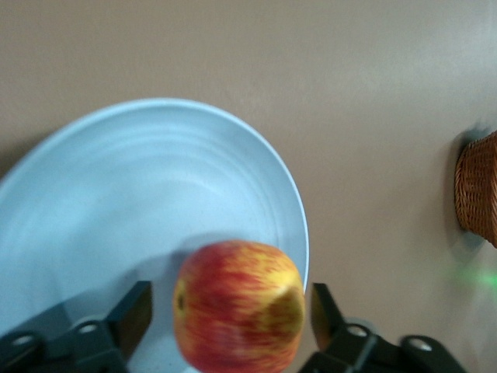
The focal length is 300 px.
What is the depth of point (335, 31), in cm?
29.9
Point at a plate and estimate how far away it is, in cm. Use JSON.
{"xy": [140, 202], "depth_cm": 17.3}
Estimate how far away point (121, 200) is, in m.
0.17
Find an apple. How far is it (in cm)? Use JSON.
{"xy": [238, 303], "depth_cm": 13.6}
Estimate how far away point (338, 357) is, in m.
0.09
